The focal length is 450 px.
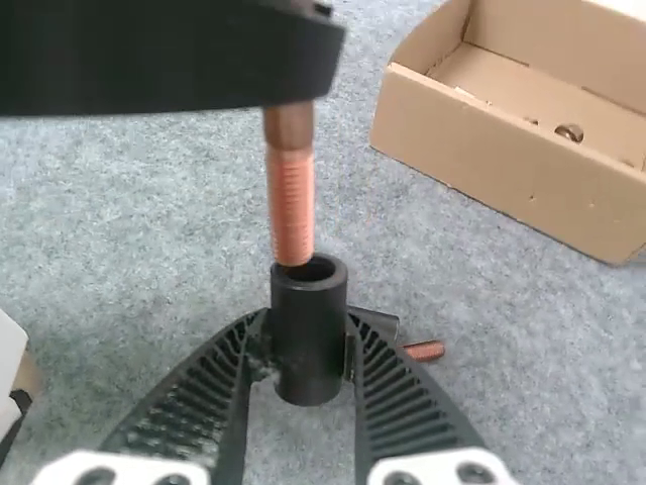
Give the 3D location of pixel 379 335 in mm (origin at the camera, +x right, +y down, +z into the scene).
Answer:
(12, 24, 115)

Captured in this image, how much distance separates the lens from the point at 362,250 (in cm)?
28.3

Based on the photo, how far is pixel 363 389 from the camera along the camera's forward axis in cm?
9.7

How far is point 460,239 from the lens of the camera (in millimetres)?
296

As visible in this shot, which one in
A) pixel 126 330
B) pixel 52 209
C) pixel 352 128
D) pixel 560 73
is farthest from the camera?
pixel 560 73

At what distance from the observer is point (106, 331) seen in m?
0.24

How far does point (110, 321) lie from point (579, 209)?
27.8cm

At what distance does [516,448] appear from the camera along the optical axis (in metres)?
0.23

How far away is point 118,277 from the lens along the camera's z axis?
0.26m

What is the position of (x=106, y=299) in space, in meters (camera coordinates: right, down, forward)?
(-0.122, 0.031, 0.247)

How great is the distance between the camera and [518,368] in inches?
9.83

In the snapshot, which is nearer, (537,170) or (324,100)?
(537,170)

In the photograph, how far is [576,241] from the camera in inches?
11.66

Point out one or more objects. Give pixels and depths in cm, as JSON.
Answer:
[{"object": "black sleeve", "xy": [308, 327], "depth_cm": 11.1}, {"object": "box", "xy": [505, 152], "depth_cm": 28.3}, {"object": "loose bolt", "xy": [421, 350], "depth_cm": 24.2}]

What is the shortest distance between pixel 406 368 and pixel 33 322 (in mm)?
216

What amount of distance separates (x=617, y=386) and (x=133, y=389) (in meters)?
0.25

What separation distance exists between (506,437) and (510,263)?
10.7 centimetres

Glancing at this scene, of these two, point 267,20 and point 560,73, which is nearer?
point 267,20
